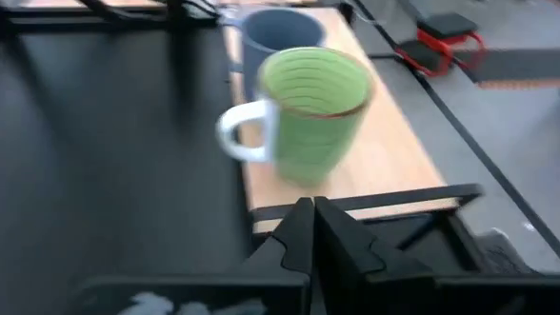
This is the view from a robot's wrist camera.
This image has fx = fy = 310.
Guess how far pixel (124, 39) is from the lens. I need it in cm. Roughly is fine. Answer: 67 centimeters.
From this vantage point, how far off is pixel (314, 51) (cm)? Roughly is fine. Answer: 25 centimeters.
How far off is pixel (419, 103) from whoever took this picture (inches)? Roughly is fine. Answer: 75 inches.
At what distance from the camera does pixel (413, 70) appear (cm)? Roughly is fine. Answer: 214 centimeters.
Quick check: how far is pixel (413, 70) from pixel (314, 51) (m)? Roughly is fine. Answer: 2.17 meters.
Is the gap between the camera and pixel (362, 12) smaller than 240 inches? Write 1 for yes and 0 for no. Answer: 1
